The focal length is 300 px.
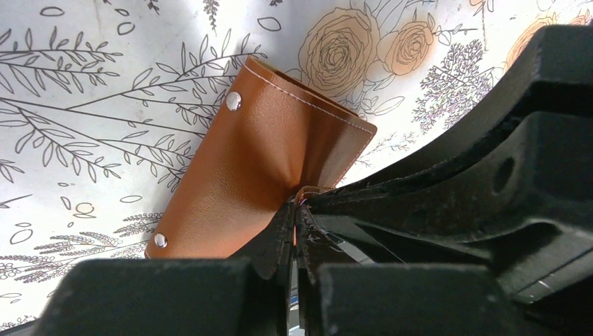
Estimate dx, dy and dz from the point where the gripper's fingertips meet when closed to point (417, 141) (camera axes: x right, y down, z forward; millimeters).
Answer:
(81, -38, 50)

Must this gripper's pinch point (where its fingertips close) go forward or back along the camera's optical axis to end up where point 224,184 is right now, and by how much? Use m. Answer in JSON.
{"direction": "back", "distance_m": 0.024}

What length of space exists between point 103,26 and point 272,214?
0.320ft

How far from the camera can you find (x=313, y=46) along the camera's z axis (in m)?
0.12

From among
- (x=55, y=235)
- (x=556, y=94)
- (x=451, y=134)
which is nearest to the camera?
(x=556, y=94)

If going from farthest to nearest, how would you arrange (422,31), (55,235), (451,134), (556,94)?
(422,31)
(55,235)
(451,134)
(556,94)

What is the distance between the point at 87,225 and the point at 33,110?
0.174 feet

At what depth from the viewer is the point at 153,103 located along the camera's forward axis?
10.6 cm

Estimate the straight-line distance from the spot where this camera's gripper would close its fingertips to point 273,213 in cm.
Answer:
1.0

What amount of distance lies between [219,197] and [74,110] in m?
0.06

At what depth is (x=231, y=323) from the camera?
1.19 inches

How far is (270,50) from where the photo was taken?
11.3 centimetres

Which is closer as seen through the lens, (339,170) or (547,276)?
(547,276)

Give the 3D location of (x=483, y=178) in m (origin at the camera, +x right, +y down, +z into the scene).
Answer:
(0.042, 0.002, 0.067)

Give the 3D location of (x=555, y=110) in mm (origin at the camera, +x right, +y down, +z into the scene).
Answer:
(54, -13, 62)

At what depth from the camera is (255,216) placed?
0.470ft

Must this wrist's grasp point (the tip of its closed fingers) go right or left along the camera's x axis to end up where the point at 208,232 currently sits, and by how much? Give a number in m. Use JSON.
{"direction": "left", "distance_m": 0.039}

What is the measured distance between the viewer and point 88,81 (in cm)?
9.2

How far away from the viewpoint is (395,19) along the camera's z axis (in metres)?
0.13

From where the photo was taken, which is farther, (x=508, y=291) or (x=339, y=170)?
(x=339, y=170)

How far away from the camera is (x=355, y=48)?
0.13m

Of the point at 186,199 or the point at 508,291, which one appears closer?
the point at 508,291

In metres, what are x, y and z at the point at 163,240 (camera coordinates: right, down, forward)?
(-0.061, 0.031, 0.136)

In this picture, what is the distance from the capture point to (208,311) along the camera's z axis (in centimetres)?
3.0

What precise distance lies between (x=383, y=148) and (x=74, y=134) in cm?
15.4

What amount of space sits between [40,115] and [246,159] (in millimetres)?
67
